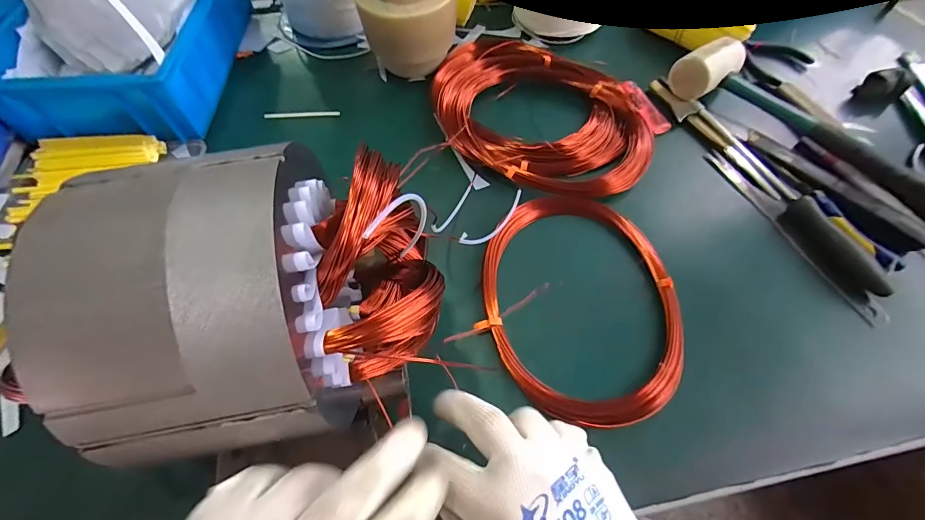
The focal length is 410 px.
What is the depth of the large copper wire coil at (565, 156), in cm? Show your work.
Endpoints: (432, 78), (650, 163)
True size ~ 25.4 cm
Size in the image = sqrt((650 - 432)**2 + (163 - 78)**2) = 234 px
Depth = focal length * true size / size in the image = 410 * 25.4 / 234 = 44.5 cm
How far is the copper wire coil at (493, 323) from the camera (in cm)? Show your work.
Endpoints: (578, 198), (578, 426)
True size ~ 19.2 cm
Size in the image = 426 - 198 = 228 px
Depth = focal length * true size / size in the image = 410 * 19.2 / 228 = 34.5 cm
